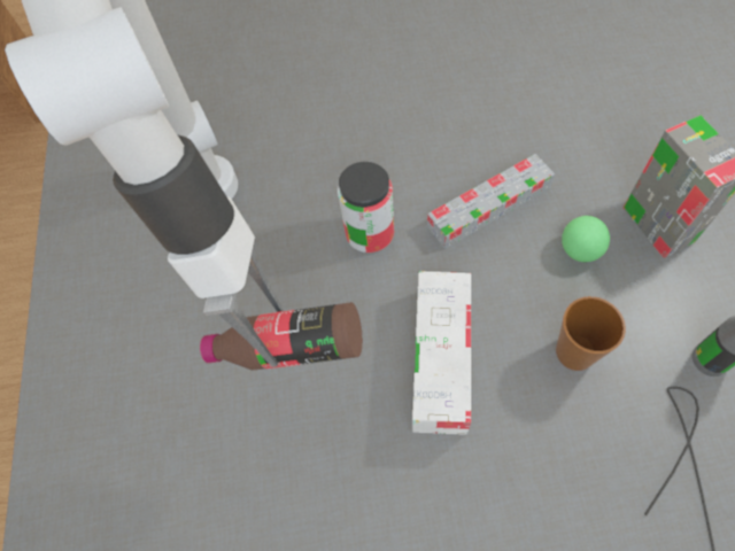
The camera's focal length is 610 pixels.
is the camera less than 50 cm away from the point at column 659, row 21
=> Nope
Estimate the true distance between the cup at pixel column 589, row 332 and the jar at pixel column 366, row 206.
=> Roughly 34.6 cm
The point at column 227, row 181 and the jar at pixel column 366, row 206: which is further from the camera?
=> The point at column 227, row 181
How far does the box at pixel column 489, row 201 lie from the point of view of this shot?
=> Roughly 89.8 cm
How far is the cup at pixel column 589, row 332 from where the picture was taken?
=> Roughly 80.8 cm
